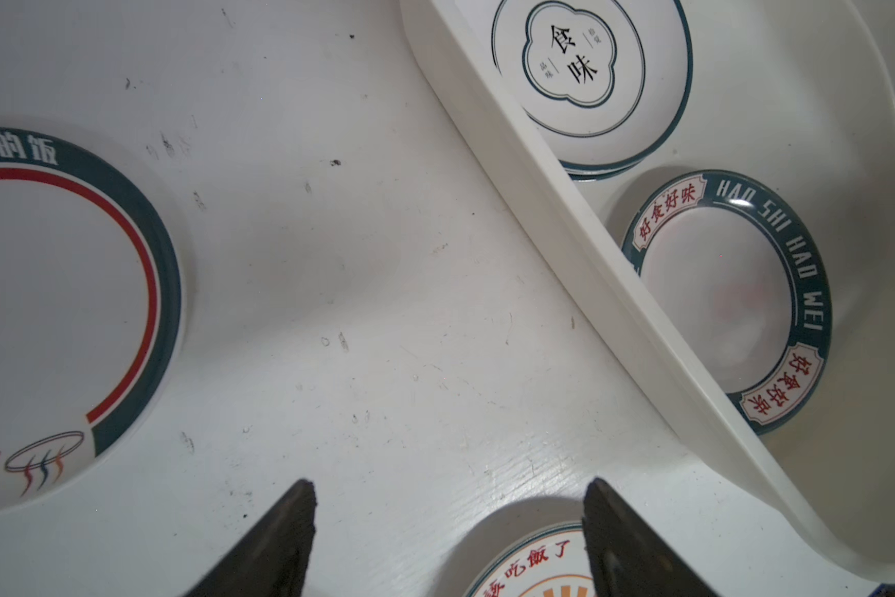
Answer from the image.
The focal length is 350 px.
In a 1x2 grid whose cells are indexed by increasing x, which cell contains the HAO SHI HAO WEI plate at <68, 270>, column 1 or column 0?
column 0

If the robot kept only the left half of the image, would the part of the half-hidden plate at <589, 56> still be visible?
no

